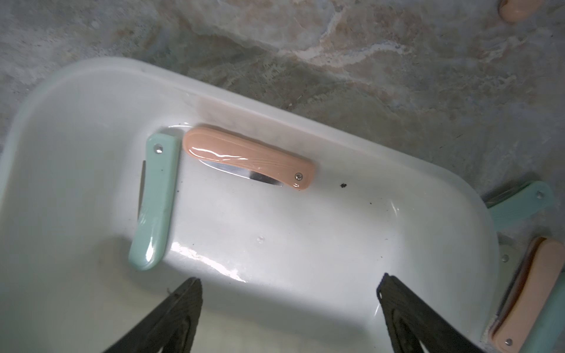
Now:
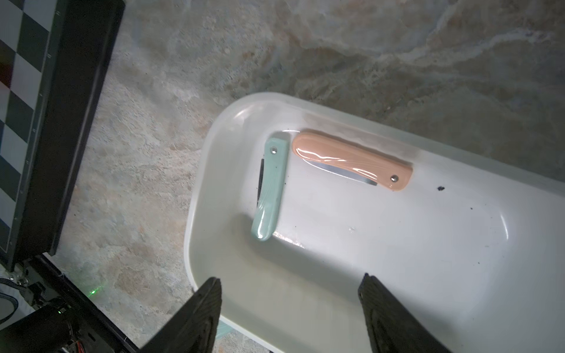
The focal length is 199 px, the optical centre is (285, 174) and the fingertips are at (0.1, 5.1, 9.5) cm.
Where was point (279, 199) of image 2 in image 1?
[168, 211]
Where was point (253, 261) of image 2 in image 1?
[135, 299]
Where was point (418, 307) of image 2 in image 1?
[335, 315]
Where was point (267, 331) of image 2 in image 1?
out of view
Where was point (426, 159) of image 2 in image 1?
[329, 155]
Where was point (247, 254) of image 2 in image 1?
[127, 291]
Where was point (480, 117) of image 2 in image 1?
[369, 116]
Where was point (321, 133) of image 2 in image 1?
[218, 129]
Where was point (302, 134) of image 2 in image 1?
[196, 129]
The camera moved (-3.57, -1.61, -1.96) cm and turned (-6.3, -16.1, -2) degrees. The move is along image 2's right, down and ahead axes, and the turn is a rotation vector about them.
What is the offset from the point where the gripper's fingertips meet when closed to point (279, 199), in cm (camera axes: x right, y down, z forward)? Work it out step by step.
Match in image 1: (168, 211)
Lens distortion: small
With the camera's turn undone = (168, 211) rotated by (6.3, 16.1, 2) degrees = (234, 183)
Parallax in x = 234 − 279 = -45 px
Pixels from centre = 234 − 285 = -51 px
Depth = (focal length × move right − pixels from centre × move ahead) ÷ parallax = (199 × (-3.57) − (-51) × (-1.96)) ÷ (-45) = (-710.43 − 99.96) ÷ (-45) = -810.39 ÷ (-45) = 18.0 cm
Right of the camera ≈ -0.6 cm
Down from the camera ≈ 2.1 cm
Offset = (right, down, depth) − fingertips = (-0.6, 2.1, 18.0) − (0.1, 5.1, 9.5) = (-0.7, -3.0, 8.5) cm
Between the fingers? no
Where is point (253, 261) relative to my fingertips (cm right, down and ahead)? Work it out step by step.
Match in image 1: (135, 299)
Lens distortion: small
With the camera's turn undone = (135, 299) rotated by (6.3, 16.1, 2) degrees = (211, 252)
Parallax in x = 211 − 253 = -42 px
Pixels from centre = 211 − 285 = -74 px
Depth = (focal length × move right − pixels from centre × move ahead) ÷ parallax = (199 × (-3.57) − (-74) × (-1.96)) ÷ (-42) = (-710.43 − 145.04) ÷ (-42) = -855.47 ÷ (-42) = 20.4 cm
Right of the camera ≈ -3.4 cm
Down from the camera ≈ 8.3 cm
Offset = (right, down, depth) − fingertips = (-3.4, 8.3, 20.4) − (0.1, 5.1, 9.5) = (-3.5, 3.2, 10.9) cm
Between the fingers? no
